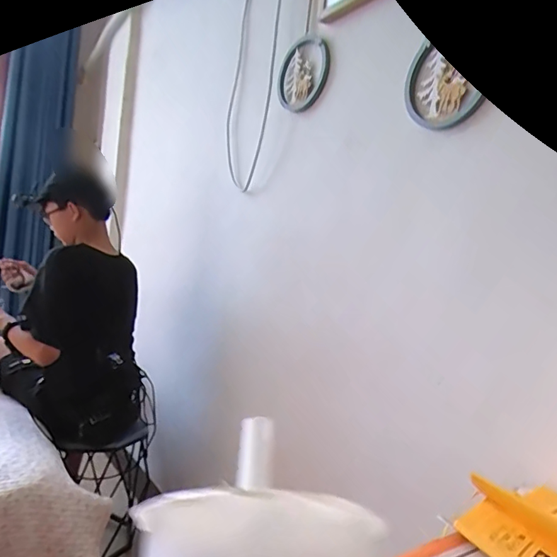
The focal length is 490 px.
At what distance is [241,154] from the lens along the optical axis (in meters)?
1.606

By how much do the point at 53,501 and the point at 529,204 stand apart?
115.0 cm

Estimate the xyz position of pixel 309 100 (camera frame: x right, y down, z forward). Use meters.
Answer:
(0.081, -0.469, 1.286)

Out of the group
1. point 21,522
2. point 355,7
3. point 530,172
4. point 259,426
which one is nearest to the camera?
point 259,426

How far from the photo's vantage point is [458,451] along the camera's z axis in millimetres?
857

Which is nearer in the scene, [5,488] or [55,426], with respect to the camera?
[5,488]

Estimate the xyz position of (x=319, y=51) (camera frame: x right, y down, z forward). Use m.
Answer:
(0.104, -0.572, 1.229)

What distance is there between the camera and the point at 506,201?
2.855 feet

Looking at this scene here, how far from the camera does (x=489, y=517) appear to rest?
59.2 cm

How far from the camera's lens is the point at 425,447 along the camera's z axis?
0.863 m

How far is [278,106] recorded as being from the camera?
1.389 metres

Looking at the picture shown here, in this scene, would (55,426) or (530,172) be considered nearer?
(530,172)

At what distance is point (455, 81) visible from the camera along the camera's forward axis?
895mm

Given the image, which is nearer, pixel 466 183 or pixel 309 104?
pixel 466 183

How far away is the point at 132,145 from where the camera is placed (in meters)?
2.668

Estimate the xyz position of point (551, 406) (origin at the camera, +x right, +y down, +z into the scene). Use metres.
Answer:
(0.470, 0.220, 0.842)

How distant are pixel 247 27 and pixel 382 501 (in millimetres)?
1444

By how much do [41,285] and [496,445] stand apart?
4.152ft

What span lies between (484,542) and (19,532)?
0.944 metres

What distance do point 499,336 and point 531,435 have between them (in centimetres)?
17.4

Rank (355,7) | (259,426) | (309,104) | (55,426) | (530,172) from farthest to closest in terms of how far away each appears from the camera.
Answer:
(55,426)
(309,104)
(355,7)
(530,172)
(259,426)

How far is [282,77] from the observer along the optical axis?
1357 millimetres

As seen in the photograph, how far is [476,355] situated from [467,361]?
2.1cm
